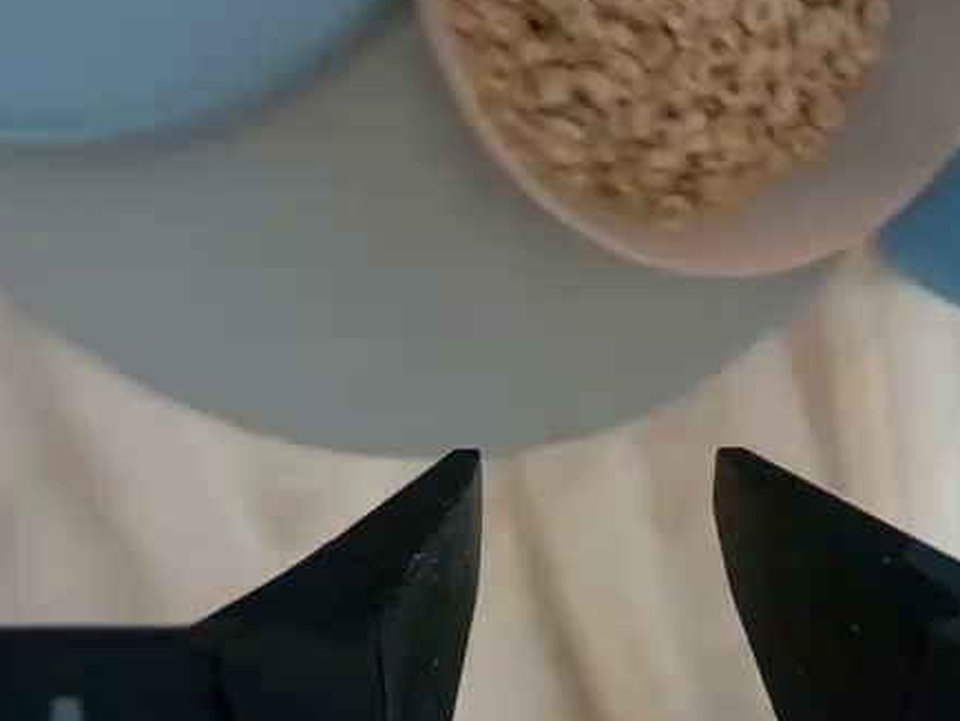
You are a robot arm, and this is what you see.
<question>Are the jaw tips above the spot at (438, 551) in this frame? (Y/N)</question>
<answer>Y</answer>
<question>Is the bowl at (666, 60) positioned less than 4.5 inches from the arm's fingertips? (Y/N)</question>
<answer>N</answer>
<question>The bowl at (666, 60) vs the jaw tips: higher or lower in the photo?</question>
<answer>higher</answer>
